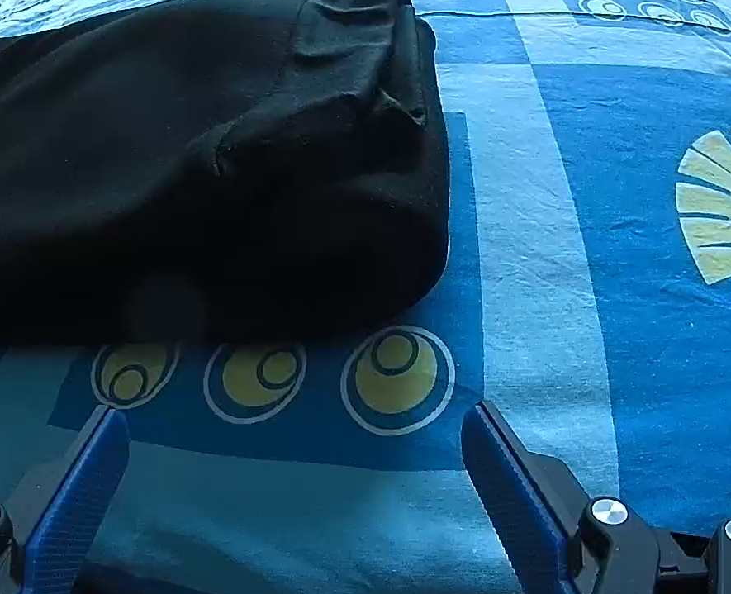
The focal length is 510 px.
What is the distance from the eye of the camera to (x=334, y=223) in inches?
5.41

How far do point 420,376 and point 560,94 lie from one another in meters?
0.157

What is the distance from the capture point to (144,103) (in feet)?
0.566

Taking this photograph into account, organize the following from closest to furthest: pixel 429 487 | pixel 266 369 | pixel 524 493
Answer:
pixel 524 493
pixel 429 487
pixel 266 369

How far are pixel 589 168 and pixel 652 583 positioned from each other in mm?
166

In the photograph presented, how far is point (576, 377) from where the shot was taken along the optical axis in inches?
5.56

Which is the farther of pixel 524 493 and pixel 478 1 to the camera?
pixel 478 1

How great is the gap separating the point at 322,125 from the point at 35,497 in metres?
0.114

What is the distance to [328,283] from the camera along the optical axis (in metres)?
0.148

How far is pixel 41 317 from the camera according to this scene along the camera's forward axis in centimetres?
15.1

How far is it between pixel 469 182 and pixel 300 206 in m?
0.081

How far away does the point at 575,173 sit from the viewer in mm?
187

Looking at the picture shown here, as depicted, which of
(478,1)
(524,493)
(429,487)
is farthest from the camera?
(478,1)

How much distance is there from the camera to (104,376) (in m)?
0.155

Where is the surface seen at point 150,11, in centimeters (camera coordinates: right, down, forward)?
(-9.8, -13.6, 19.8)

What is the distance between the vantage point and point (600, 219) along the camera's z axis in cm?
17.3

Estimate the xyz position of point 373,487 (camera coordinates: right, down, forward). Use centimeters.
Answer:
(0.3, 5.1, 13.0)

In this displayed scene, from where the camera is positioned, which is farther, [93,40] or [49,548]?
[93,40]

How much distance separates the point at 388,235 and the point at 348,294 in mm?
22

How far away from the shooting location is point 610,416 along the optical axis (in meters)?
0.133

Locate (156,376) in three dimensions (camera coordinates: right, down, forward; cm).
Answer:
(-6.7, 2.6, 15.3)

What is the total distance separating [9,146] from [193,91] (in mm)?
93

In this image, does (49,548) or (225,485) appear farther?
(225,485)
